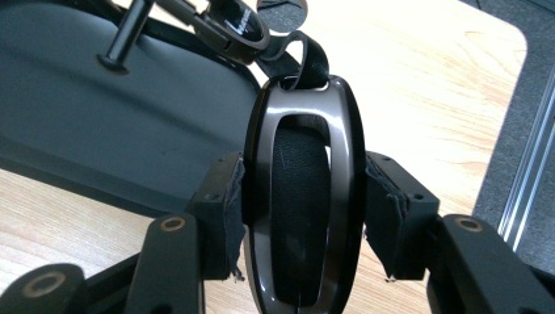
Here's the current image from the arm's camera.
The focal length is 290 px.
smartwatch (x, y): not in the image
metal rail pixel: (524,184)
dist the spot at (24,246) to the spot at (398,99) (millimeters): 362
